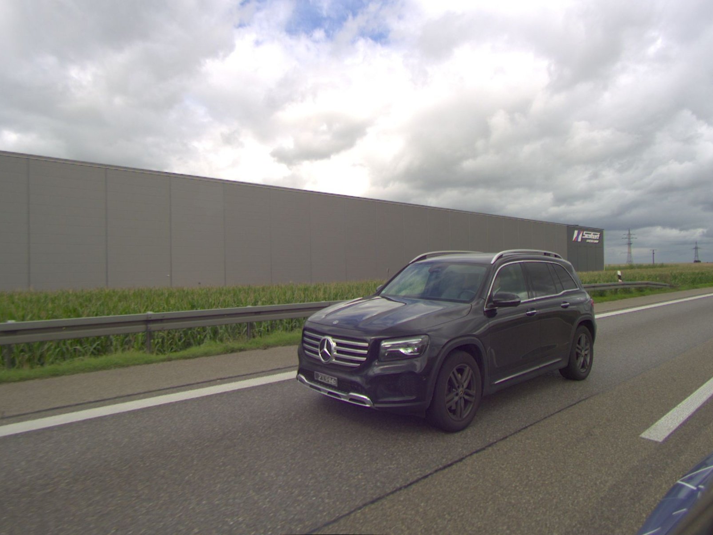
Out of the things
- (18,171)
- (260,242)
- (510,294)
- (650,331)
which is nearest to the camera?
(510,294)

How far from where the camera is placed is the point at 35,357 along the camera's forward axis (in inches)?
429

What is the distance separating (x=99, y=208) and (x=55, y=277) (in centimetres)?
857

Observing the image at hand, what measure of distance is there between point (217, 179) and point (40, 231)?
21.5 meters

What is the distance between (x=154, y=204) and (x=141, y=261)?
696cm

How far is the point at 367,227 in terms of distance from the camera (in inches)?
3067

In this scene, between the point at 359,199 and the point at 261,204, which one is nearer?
the point at 261,204

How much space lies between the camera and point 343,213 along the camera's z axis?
74.8 m

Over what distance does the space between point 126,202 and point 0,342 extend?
168ft

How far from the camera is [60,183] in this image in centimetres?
4656

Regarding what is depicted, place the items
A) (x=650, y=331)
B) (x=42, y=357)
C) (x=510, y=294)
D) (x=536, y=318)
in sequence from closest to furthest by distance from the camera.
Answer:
1. (x=510, y=294)
2. (x=536, y=318)
3. (x=650, y=331)
4. (x=42, y=357)

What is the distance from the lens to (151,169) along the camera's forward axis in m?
53.1

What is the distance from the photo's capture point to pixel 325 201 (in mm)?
71737

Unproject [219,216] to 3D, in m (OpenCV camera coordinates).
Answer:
(-18.60, -6.64, 59.11)

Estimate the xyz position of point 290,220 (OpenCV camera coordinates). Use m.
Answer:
(-10.09, -6.90, 67.03)

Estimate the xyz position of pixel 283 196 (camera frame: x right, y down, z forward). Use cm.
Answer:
(-1114, -1031, 6607)

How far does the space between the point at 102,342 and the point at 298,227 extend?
5540 cm

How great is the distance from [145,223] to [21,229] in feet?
40.6

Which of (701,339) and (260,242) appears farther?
(260,242)

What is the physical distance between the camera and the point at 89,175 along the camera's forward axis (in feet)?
159

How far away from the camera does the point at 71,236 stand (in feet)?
155

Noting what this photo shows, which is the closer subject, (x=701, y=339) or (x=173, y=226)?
(x=701, y=339)

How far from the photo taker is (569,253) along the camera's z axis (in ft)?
21.6
